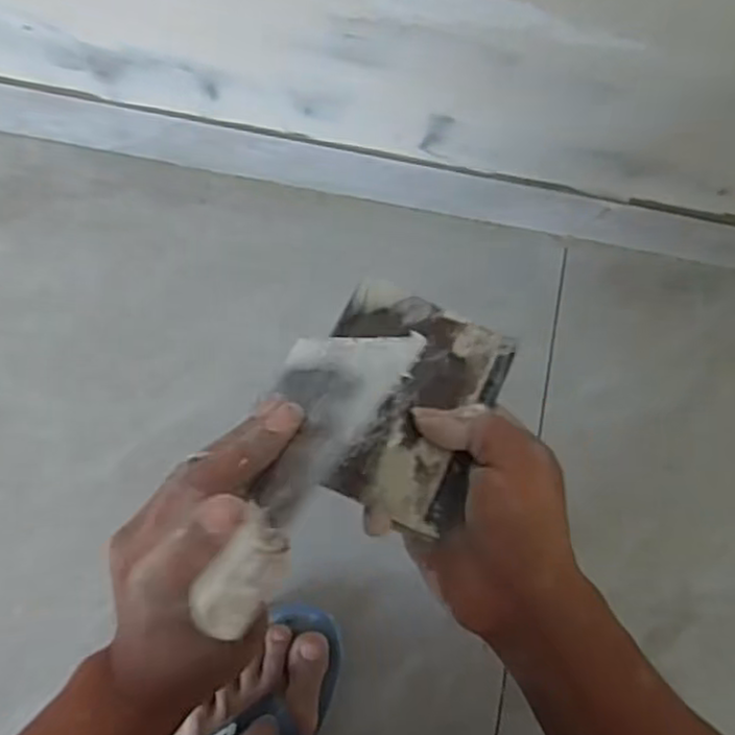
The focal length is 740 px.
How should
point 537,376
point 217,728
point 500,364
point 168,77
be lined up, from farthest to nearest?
point 537,376
point 217,728
point 168,77
point 500,364

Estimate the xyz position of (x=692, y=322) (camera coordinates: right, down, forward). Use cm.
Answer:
(27.5, -3.8, 61.2)

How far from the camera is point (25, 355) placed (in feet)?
1.882

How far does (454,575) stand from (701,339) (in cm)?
38.3

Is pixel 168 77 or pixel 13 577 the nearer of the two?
pixel 168 77

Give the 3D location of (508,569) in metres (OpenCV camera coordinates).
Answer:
(0.062, 0.088, 0.316)

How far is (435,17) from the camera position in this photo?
320mm

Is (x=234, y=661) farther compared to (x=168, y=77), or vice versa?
(x=168, y=77)

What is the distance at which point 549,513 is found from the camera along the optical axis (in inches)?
12.72

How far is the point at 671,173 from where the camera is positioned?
44.2cm

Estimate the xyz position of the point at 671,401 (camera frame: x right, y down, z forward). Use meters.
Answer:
(0.256, 0.029, 0.606)

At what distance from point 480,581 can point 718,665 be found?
400 millimetres

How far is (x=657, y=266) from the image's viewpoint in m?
0.607

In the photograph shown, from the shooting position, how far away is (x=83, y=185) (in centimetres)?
58.2

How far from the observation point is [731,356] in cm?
61.3

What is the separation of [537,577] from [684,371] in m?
0.362

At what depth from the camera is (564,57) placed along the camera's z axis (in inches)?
13.19

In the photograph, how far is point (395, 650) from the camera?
1.886ft

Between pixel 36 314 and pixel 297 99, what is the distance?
27.8 cm

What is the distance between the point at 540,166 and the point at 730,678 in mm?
458

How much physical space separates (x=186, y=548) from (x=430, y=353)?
0.169m

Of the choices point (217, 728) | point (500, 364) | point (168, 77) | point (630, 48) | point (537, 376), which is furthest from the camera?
point (537, 376)

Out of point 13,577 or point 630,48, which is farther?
point 13,577
